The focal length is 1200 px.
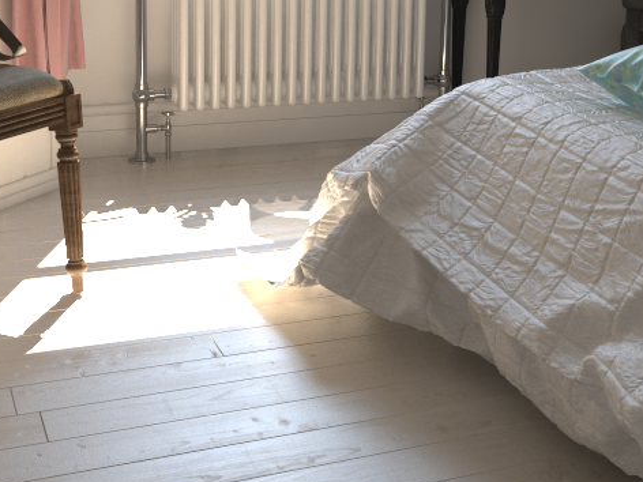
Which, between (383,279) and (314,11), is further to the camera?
(314,11)

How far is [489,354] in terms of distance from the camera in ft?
7.01

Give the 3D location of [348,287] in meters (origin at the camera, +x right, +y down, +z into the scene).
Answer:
(0.05, 0.09, 2.27)

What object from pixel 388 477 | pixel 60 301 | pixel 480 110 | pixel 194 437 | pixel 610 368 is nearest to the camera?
pixel 610 368

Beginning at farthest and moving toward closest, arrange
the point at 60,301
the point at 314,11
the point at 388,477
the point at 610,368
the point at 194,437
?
the point at 314,11, the point at 60,301, the point at 194,437, the point at 388,477, the point at 610,368

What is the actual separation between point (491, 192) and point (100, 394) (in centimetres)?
75

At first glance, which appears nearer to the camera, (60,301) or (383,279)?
(383,279)

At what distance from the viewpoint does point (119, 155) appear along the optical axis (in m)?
3.74

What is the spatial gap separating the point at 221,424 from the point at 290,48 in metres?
1.82

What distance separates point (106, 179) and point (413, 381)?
1552 millimetres

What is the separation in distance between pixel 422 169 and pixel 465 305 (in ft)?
0.86

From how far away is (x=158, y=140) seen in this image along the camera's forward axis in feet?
12.3

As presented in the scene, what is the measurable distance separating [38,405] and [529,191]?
0.89 metres

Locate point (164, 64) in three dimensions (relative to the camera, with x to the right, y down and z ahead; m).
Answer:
(-0.48, -0.54, 3.71)

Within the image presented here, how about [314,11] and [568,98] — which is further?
[314,11]

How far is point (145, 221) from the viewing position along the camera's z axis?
10.2ft

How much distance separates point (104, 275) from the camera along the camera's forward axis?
2.73m

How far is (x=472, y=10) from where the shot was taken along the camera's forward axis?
3.99 meters

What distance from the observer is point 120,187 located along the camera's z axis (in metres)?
3.41

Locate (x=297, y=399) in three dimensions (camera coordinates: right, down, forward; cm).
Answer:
(-4, 27, 214)

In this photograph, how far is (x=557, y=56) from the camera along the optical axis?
4.15m

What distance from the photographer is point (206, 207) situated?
322 cm

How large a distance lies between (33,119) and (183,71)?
1.18 m
